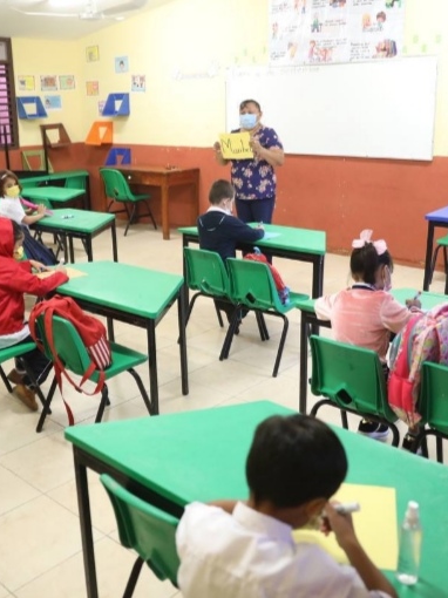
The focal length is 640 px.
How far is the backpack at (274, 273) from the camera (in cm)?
392.6
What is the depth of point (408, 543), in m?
1.314
